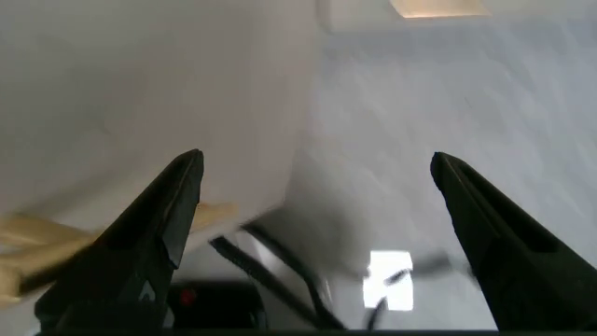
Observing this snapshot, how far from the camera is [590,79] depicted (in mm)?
747

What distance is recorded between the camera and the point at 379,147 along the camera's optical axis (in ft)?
2.622

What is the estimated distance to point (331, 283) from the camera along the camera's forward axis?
0.804 meters

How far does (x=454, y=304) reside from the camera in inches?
30.04

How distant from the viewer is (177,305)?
57.2 cm

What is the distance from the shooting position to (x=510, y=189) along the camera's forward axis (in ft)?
2.505

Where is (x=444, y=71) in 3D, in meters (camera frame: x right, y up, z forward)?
(0.387, 0.255, 0.782)

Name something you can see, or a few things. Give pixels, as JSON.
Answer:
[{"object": "brass bar", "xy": [34, 252]}]

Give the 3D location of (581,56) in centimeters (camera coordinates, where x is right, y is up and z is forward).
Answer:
(71.6, 28.5, 75.0)

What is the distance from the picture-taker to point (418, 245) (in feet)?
2.560

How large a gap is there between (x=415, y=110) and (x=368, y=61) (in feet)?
0.586

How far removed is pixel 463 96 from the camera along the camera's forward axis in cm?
77.8

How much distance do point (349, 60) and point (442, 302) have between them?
670 mm

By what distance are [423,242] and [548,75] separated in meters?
0.527

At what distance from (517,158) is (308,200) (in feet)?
1.776
